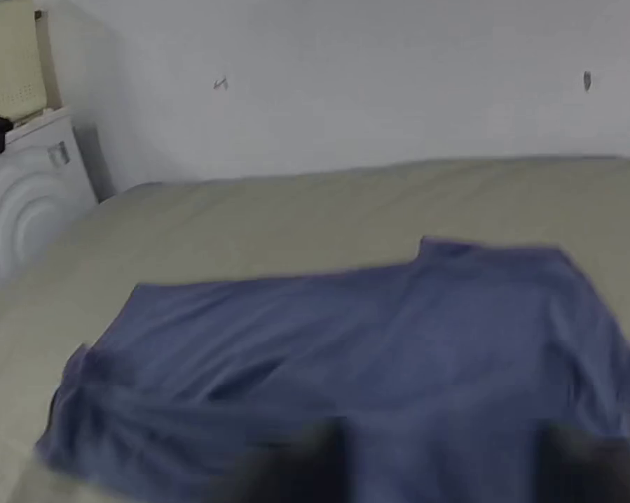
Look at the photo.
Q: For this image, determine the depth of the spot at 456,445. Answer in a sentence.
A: The estimated depth of the spot at 456,445 from the camera is 26.6 cm.
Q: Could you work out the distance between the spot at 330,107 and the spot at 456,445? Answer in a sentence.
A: Between the spot at 330,107 and the spot at 456,445, the distance is 91.3 cm.
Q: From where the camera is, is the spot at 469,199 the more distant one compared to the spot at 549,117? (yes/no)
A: no
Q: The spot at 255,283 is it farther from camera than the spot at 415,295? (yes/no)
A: yes
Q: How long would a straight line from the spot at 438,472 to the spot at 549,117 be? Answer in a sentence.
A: As the crow flies, the spot at 438,472 to the spot at 549,117 is 88.0 cm.
